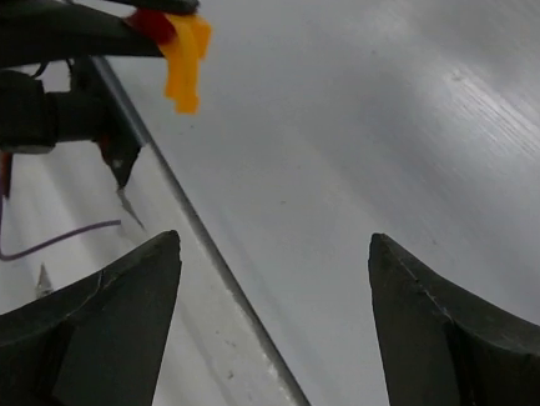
Length of the straight line joining the joined legos located at (182, 54) and point (469, 170)? Report lengths in m. Use a full sentence. -> The joined legos located at (182, 54) and point (469, 170) sit about 0.167 m from each other.
Next: point (394, 304) or the joined legos located at (182, 54), which is closer to the camera? Use a full sentence. -> Of the two, point (394, 304) and the joined legos located at (182, 54), the one nearest the camera is point (394, 304).
Is the camera closer to point (286, 386) than to point (399, 322)? Write 1 for yes and 0 for no. -> 0
the depth at point (119, 121)? Report lengths in m. Use a full sentence. -> In this image, the depth of point (119, 121) is roughly 0.584 m.
Now find how far point (119, 121) is from point (399, 322). Report lengths in m. Tell me briefly. -> Going straight from point (399, 322) to point (119, 121) covers 0.535 m.
what is distance of point (173, 170) to the camera
Report lengths in m. Tell me briefly. -> In camera coordinates, point (173, 170) has a depth of 0.522 m.
